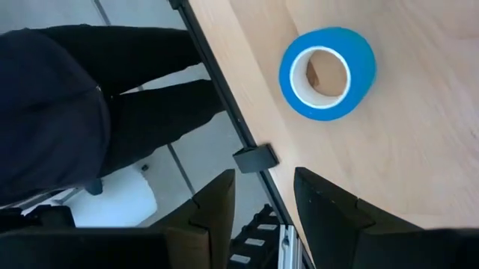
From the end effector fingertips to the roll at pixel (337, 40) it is 3.8 in.
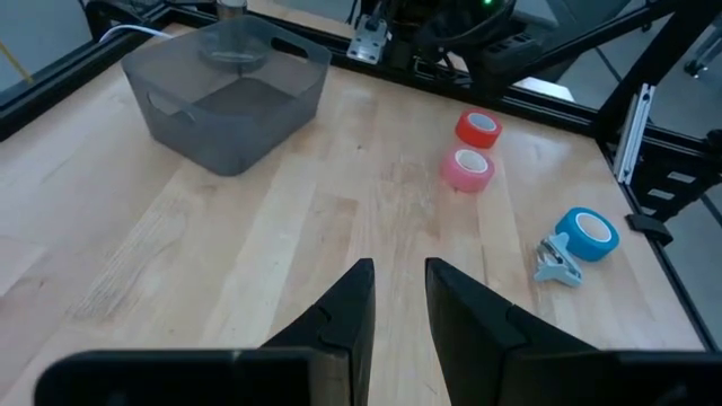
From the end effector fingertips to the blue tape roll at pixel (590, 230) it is 15.2 in.
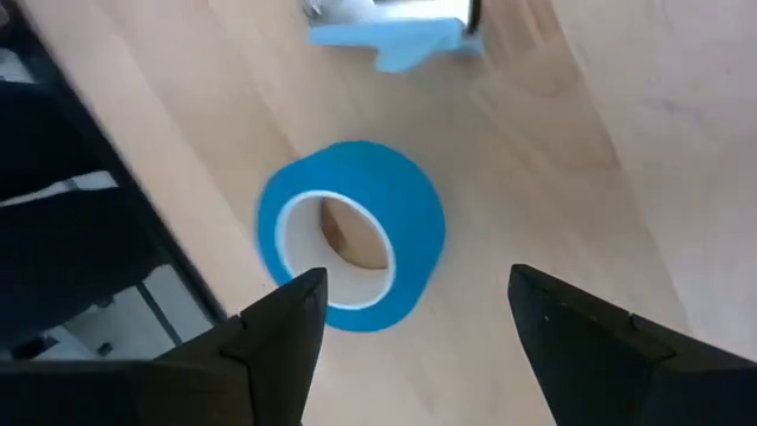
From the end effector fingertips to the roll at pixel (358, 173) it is 1.4 in.
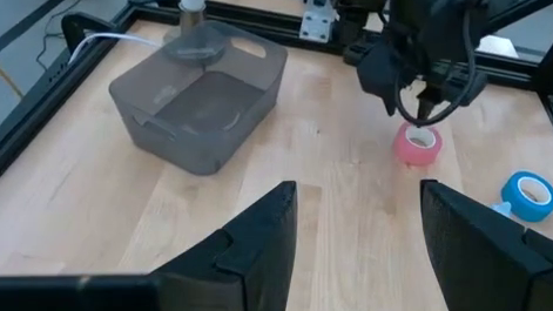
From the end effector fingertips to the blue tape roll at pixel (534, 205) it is 17.2 in.
